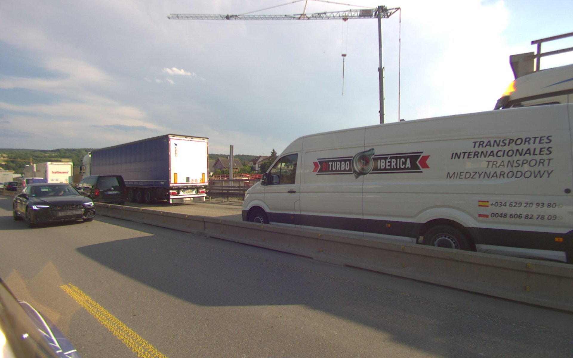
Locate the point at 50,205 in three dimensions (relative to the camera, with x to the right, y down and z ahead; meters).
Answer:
(-8.07, 0.95, 10.40)

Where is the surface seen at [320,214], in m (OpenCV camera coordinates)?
(0.83, 0.77, 6.52)

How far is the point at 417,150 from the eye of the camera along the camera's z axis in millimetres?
5235

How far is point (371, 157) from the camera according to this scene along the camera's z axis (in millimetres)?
5757

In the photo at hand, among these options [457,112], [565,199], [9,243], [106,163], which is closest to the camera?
[565,199]

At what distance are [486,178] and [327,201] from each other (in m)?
2.86

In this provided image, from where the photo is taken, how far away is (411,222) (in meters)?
5.17

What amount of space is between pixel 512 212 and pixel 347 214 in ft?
8.79

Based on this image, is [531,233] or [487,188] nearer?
[531,233]

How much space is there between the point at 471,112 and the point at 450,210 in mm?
1588

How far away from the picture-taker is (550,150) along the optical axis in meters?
4.06

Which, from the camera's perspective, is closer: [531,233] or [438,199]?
[531,233]

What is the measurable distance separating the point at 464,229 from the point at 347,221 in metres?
2.05

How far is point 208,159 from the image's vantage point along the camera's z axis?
58.9 feet

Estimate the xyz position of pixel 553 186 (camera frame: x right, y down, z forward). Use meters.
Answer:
(3.67, 0.11, 4.02)

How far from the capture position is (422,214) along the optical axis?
5068 mm

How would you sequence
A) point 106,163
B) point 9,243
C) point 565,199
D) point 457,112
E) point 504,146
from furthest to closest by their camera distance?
point 106,163 > point 9,243 > point 457,112 > point 504,146 > point 565,199

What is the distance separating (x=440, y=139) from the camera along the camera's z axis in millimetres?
5017

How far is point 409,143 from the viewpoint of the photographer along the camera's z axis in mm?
5370

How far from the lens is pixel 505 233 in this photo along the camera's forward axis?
445 cm

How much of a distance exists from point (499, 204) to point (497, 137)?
976 millimetres

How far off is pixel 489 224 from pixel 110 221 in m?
11.9

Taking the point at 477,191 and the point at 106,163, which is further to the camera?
the point at 106,163
